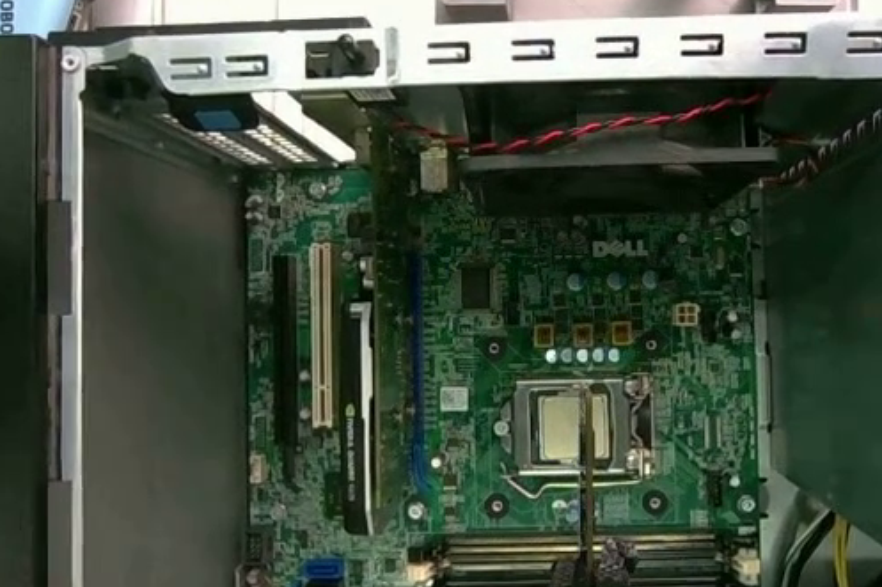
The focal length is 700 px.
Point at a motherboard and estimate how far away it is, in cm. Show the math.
Position in the image: (441, 341)
Edge pixels: (249, 409), (755, 409)
Size in pixels = 755 - 249 = 506 px
True size ≈ 24.4 cm
Depth = focal length × true size / size in pixels = 700 × 24.4 / 506 = 33.8 cm
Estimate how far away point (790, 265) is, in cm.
31.0
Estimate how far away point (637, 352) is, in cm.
33.7
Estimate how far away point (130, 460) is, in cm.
24.6
